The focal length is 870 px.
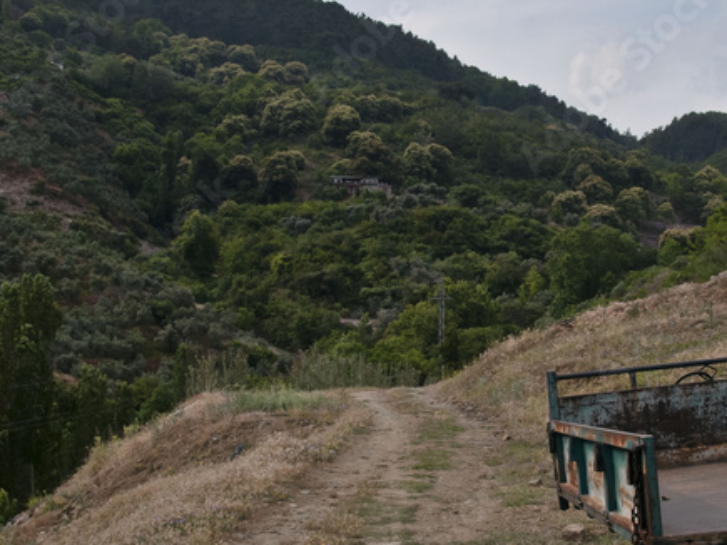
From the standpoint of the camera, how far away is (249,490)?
41.6 ft

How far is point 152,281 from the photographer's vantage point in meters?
68.5

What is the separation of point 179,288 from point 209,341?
384 inches

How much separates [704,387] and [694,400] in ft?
0.45

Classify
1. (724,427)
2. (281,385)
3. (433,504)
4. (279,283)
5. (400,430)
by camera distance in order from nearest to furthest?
(724,427) < (433,504) < (400,430) < (281,385) < (279,283)

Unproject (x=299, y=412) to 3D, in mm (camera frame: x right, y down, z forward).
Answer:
(-1537, 3607, 22491)

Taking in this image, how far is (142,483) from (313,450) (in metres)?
5.03

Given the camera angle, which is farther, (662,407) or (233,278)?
(233,278)

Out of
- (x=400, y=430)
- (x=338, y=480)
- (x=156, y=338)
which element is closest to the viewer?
(x=338, y=480)

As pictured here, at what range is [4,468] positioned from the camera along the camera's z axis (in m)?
38.0

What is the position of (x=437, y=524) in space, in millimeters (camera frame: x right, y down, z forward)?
(945, 3204, 10805)

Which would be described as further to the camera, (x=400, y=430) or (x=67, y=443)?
(x=67, y=443)

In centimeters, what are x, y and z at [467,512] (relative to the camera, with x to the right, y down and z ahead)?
(140, 323, 1139)

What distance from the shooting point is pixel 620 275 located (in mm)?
63550

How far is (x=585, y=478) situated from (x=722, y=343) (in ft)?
49.1

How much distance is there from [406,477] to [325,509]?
8.97 feet

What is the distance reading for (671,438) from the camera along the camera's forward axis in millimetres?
6652

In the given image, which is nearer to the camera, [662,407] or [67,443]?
[662,407]

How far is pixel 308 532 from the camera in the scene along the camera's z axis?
1054 centimetres

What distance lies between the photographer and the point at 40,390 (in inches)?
1578

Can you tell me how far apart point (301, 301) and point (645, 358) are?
5213cm

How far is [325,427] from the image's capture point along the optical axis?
20.8 meters

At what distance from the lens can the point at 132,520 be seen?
1251cm
